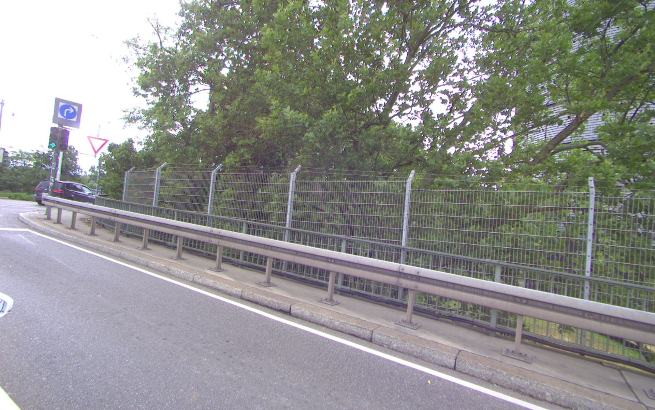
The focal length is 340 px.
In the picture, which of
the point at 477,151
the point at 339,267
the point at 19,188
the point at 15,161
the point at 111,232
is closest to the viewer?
the point at 339,267

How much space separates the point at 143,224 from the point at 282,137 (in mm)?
4044

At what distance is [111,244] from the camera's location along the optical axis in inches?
328

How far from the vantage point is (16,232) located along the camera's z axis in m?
9.30

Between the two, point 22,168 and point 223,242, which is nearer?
point 223,242

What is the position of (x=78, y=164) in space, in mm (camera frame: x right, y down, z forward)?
(-34568, -6569, 46547)

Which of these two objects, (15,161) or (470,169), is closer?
(470,169)

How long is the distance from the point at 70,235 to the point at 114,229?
5.48ft

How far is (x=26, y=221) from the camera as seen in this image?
11.3 meters

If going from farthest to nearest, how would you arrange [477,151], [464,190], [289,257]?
[477,151]
[464,190]
[289,257]

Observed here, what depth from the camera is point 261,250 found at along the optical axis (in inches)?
240

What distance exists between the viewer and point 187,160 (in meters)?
13.4

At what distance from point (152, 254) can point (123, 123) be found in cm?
1575

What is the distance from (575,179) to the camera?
7027 millimetres

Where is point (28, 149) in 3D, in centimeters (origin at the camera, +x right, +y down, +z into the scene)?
(-4210, -867, 4712)

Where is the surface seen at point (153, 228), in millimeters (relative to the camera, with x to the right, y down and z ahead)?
(-4107, 323, 7851)

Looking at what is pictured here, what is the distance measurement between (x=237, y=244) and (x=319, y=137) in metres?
2.94

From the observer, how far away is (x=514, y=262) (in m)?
5.72

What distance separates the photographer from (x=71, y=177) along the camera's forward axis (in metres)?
43.9

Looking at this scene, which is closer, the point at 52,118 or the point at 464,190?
the point at 464,190

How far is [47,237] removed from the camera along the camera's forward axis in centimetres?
910

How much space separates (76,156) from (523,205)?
2095 inches

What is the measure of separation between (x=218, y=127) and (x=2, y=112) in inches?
835
